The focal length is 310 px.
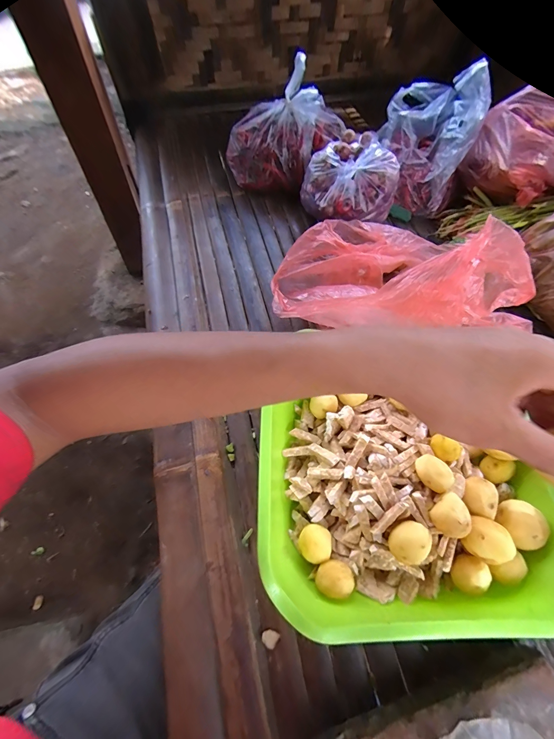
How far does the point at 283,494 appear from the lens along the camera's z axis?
325 mm

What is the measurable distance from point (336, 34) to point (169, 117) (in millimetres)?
451

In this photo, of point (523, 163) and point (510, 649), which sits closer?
point (510, 649)

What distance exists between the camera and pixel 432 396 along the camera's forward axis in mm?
164

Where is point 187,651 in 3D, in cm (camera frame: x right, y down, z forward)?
(-8.8, 27.4, 30.3)

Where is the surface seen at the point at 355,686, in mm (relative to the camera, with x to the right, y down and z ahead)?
(73, 294, 288)

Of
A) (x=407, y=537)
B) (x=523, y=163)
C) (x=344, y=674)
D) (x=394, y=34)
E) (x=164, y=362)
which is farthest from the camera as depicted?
(x=394, y=34)

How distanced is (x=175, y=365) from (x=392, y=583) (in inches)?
10.89

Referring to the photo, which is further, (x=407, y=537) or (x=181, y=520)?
(x=181, y=520)

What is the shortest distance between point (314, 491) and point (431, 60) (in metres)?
1.181

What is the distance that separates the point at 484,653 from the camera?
0.965ft

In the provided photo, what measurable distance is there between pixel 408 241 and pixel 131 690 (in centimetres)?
63.5

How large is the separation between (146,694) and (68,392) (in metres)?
0.341

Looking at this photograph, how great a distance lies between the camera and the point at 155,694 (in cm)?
31.9

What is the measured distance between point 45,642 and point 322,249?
38.91 inches

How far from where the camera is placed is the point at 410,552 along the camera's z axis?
261 millimetres

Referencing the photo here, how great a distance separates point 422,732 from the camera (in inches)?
9.84

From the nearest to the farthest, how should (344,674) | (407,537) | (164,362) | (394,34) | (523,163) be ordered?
1. (164,362)
2. (407,537)
3. (344,674)
4. (523,163)
5. (394,34)

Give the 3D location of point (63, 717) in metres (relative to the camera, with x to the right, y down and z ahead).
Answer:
(-0.207, 0.338, 0.301)

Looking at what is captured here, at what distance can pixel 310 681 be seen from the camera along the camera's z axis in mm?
289

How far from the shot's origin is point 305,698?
11.16 inches

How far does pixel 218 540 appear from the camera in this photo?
0.332 meters
